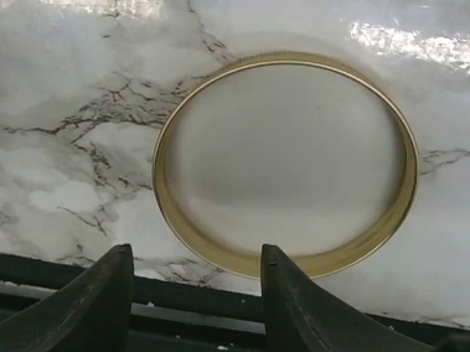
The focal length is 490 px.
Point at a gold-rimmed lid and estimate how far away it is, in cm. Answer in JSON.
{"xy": [275, 154], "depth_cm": 16.6}
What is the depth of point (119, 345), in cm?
12.3
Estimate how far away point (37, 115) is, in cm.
16.5
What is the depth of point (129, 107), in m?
0.160
